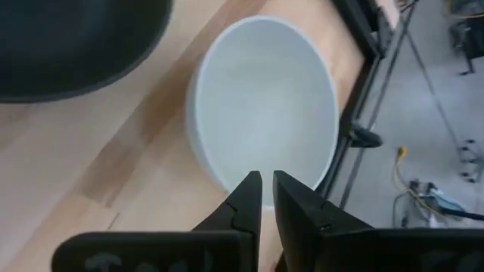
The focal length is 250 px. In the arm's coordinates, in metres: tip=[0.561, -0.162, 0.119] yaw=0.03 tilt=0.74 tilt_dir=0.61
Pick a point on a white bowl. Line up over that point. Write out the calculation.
White bowl: pixel (262, 106)
Where the gripper would land: (164, 160)
Gap right in the image: about 0.104 m
Gap up in the image: about 0.055 m
Image right, in the arm's axes = (cos(yaw), sin(yaw)) = (cos(0.03), sin(0.03)) = (1.000, 0.030)
Image up, in the arm's axes = (-sin(yaw), cos(yaw)) = (-0.030, 1.000)
Move = gap right * image right + gap up * image up = 0.104 * (1.000, 0.030) + 0.055 * (-0.030, 1.000) = (0.102, 0.058) m
Target = tip + move = (0.561, -0.162) + (0.102, 0.058) = (0.663, -0.104) m
Length of the move = sqrt(0.102^2 + 0.058^2) = 0.117 m
Lined up before the move (within 0.02 m)? 0.117 >= 0.02, so no
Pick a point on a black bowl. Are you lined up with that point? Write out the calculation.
Black bowl: pixel (76, 42)
Where the gripper would land: (164, 160)
Gap right in the image: about -0.066 m
Gap up in the image: about 0.080 m
Image right, in the arm's axes = (cos(yaw), sin(yaw)) = (cos(0.03), sin(0.03)) = (1.000, 0.030)
Image up, in the arm's axes = (-sin(yaw), cos(yaw)) = (-0.030, 1.000)
Move = gap right * image right + gap up * image up = -0.066 * (1.000, 0.030) + 0.080 * (-0.030, 1.000) = (-0.068, 0.078) m
Target = tip + move = (0.561, -0.162) + (-0.068, 0.078) = (0.493, -0.084) m
Length of the move = sqrt((-0.068)^2 + 0.078^2) = 0.103 m
Lined up (within 0.02 m)? 0.103 >= 0.02, so no
